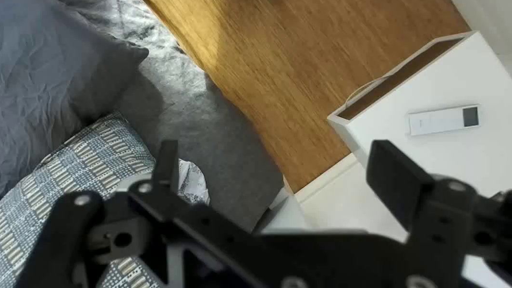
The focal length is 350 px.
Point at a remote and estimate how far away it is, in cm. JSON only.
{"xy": [439, 121], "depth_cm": 66.3}
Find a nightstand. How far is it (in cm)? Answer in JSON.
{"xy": [498, 86], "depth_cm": 66.2}
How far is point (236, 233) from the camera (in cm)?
8.7
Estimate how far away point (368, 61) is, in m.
1.282
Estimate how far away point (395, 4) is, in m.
1.245
